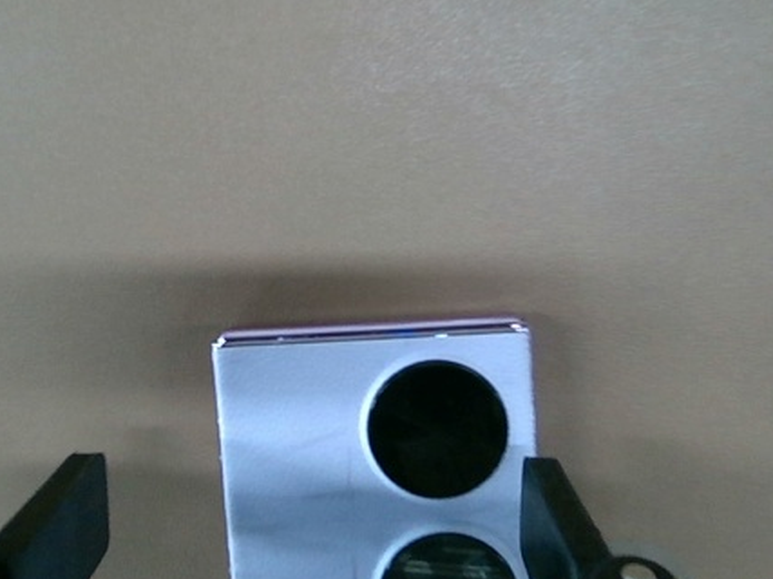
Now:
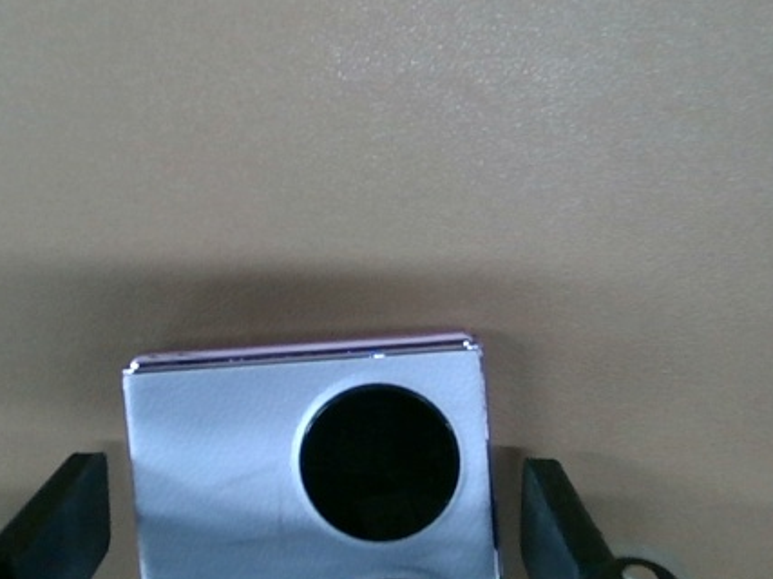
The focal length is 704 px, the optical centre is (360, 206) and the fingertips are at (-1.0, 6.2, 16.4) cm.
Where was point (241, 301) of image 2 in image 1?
[302, 292]
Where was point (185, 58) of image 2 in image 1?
[238, 82]
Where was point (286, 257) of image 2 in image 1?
[343, 252]
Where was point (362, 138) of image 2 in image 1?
[401, 143]
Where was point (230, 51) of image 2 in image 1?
[278, 73]
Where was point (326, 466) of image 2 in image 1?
[390, 431]
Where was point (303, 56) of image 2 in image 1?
[344, 74]
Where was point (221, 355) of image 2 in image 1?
[298, 333]
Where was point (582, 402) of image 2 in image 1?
[612, 369]
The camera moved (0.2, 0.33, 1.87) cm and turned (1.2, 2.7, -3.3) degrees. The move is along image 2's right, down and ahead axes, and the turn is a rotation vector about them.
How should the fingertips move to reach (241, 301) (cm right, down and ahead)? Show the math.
Same point in image 1: (302, 292)
Lens distortion: small
Corrected for the turn = (302, 292) rotated by (-1.2, -2.7, 3.3) degrees = (263, 303)
Disparity in x = 263 − 241 = 22 px
Pixels from centre = 263 − 360 = -97 px
Depth = (focal length × move right − pixels from centre × move ahead) / disparity = (704 × 0.2 − (-97) × 1.87) / 22 = (140.8 − (-181.39)) / 22 = 322.19 / 22 = 14.6 cm
Right of the camera = (x − centre x) × depth / focal length = (241 − 360) × 14.6 / 704 = -2.5 cm
Down from the camera = (y − centre y) × depth / focal length = (301 − 206) × 14.6 / 704 = 2.0 cm
From the fingertips = (right, down, depth) − fingertips = (-2.5, 2.0, 14.6) − (-1.0, 6.2, 16.4) = (-1.5, -4.2, -1.8) cm
Between the fingers? no
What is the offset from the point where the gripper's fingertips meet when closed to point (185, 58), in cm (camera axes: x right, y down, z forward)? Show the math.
Same point in image 1: (238, 82)
Lens distortion: small
Corrected for the turn = (238, 82) rotated by (-1.2, -2.7, 3.3) degrees = (211, 88)
Disparity in y = 88 − 58 = 30 px
Pixels from centre = 88 − 206 = -118 px
Depth = (focal length × move down − pixels from centre × move ahead) / disparity = (704 × 0.33 − (-118) × 1.87) / 30 = (232.32 − (-220.66)) / 30 = 452.98 / 30 = 15.1 cm
Right of the camera = (x − centre x) × depth / focal length = (185 − 360) × 15.1 / 704 = -3.8 cm
Down from the camera = (y − centre y) × depth / focal length = (58 − 206) × 15.1 / 704 = -3.2 cm
From the fingertips = (right, down, depth) − fingertips = (-3.8, -3.2, 15.1) − (-1.0, 6.2, 16.4) = (-2.8, -9.4, -1.3) cm
Between the fingers? no
